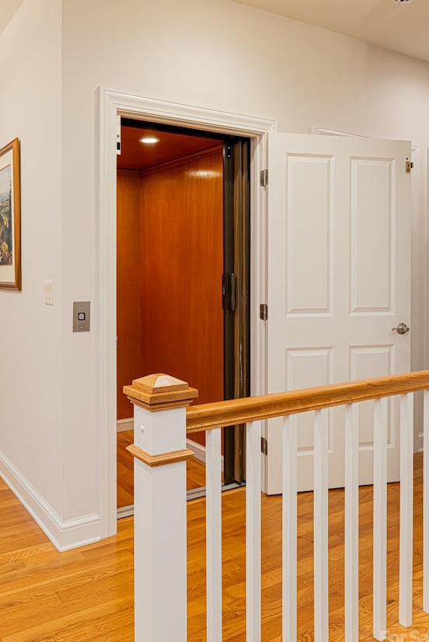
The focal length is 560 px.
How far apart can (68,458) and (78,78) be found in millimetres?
1678

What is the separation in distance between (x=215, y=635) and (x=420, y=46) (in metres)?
3.43

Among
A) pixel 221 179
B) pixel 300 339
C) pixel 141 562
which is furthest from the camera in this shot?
pixel 221 179

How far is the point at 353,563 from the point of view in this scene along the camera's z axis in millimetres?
1694

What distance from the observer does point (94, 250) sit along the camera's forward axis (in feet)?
8.32

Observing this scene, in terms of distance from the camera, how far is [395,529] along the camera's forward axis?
8.90 feet

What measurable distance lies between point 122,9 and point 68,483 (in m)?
2.15

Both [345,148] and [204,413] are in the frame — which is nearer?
[204,413]

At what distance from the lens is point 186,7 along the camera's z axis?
2.71m

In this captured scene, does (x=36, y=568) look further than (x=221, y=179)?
No

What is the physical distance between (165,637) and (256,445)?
1.59 feet

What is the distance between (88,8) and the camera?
2456 mm

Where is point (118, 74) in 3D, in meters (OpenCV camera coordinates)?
(-0.44, -1.12, 2.54)

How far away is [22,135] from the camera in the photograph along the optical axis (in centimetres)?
290

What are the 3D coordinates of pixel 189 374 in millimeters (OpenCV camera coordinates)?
(-182, 382, 4075)

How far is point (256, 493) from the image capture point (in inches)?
58.6

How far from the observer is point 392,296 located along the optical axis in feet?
10.7

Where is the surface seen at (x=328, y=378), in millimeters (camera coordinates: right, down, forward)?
(626, 313, 3122)

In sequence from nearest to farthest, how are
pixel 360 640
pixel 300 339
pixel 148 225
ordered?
pixel 360 640
pixel 300 339
pixel 148 225

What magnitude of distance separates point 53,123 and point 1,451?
6.56ft

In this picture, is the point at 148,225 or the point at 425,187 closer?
the point at 425,187

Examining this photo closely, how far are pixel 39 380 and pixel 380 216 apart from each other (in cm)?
206

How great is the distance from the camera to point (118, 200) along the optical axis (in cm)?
452
